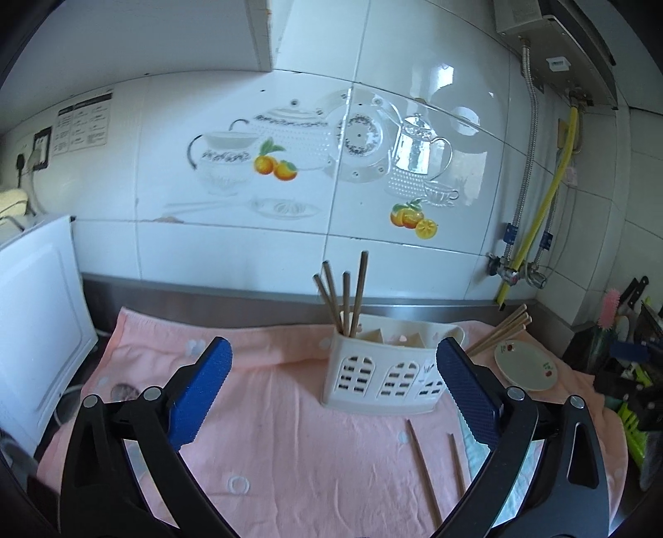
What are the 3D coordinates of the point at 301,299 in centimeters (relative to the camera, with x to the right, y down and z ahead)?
(-5.6, 5.4, 42.2)

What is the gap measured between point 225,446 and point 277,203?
1.155ft

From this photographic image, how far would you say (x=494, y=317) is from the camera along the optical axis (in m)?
0.53

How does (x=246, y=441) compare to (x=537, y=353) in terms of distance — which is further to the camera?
(x=537, y=353)

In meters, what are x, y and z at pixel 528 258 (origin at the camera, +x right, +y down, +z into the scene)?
(0.477, -0.022, 0.497)

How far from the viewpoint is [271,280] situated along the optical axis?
1.369 feet

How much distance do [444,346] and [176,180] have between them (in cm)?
39.9

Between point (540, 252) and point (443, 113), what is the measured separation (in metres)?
0.41

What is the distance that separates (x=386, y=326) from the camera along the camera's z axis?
1.164 ft

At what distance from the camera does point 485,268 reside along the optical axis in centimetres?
50.3

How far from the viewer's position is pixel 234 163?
33.1cm

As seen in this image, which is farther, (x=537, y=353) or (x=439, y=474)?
(x=537, y=353)

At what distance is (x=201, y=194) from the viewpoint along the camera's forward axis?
338 millimetres

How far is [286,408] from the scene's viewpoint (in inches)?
13.03

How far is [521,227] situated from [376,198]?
1.263ft

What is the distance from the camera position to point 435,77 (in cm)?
32.4
